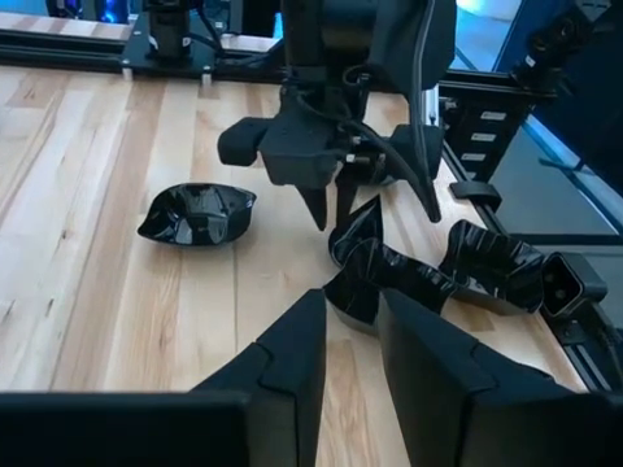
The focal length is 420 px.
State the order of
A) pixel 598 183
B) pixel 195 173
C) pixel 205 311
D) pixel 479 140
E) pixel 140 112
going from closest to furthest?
pixel 205 311 < pixel 195 173 < pixel 140 112 < pixel 479 140 < pixel 598 183

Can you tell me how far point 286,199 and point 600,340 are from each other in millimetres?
311

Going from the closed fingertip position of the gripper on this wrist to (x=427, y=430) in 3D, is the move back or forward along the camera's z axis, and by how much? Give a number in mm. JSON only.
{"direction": "back", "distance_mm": 36}

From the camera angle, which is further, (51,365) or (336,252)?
(336,252)

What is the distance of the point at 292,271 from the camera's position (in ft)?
1.229

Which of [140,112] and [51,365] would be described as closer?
[51,365]

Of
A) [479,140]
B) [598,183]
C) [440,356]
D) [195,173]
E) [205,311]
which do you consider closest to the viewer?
[440,356]

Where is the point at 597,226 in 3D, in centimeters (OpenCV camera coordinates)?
(142.5, -3.5, 205.7)

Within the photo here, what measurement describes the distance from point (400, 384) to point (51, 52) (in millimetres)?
686

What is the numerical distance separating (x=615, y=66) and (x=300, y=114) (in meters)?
2.535

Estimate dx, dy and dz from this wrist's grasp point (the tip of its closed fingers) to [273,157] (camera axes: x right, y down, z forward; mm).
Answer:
(-37, -71, 176)

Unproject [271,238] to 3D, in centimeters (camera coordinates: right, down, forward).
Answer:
(-3.8, 0.4, 40.1)

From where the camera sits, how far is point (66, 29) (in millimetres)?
660

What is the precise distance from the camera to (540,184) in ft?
7.443

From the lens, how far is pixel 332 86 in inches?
11.77

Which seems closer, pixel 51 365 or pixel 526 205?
pixel 51 365

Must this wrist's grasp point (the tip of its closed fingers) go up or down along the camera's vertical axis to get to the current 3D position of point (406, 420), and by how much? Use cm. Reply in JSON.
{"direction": "down", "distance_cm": 1.8}

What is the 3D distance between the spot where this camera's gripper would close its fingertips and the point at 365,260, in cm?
25.5

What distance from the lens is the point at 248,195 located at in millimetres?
400

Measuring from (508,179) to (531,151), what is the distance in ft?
1.453

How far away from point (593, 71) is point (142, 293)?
271.5cm

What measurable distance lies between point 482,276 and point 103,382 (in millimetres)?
325

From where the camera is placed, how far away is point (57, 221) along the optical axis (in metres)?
0.378

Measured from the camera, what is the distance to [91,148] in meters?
0.462

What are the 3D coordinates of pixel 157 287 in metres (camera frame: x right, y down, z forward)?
(-0.125, 0.044, 0.342)

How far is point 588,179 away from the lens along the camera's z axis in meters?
2.313

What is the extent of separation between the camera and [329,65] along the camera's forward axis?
0.297 meters
